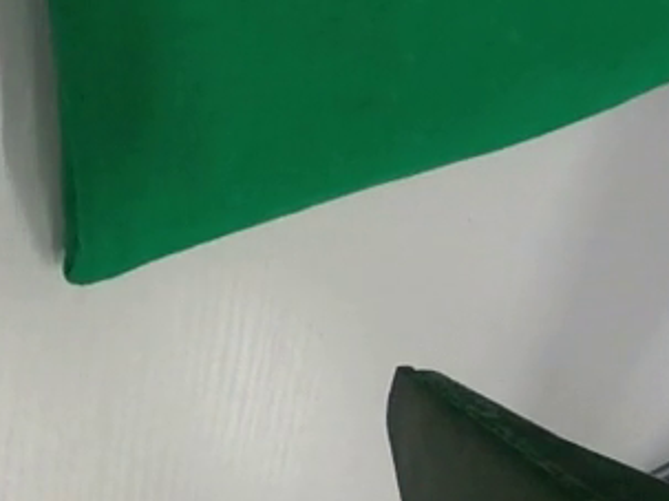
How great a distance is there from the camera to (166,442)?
0.256m

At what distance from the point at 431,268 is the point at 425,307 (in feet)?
0.049

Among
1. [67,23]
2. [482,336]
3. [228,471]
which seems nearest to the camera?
[67,23]

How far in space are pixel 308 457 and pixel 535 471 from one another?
20.9cm

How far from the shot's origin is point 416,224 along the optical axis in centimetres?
27.7

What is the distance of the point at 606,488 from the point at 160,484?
18.5 cm

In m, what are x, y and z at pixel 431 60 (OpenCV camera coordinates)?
(0.021, -0.044, 0.230)

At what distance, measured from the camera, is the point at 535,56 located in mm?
252

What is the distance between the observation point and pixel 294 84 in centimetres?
20.5

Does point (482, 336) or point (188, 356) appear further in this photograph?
point (482, 336)

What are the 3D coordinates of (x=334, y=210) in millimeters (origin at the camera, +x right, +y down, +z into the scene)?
(-1, -10, 250)

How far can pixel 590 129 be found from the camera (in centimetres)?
30.9

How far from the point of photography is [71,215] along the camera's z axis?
0.620 ft

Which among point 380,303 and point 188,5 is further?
point 380,303

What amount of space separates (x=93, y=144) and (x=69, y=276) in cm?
3.2

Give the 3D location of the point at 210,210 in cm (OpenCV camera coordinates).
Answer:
(-2.8, -0.9, 21.2)

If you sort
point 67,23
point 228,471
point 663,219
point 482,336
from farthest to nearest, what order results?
point 663,219 → point 482,336 → point 228,471 → point 67,23

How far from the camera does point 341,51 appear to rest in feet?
0.682

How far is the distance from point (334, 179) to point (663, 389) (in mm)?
289

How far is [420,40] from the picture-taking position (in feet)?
0.734

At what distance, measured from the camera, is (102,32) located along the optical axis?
0.546ft

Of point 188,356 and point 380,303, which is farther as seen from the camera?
point 380,303
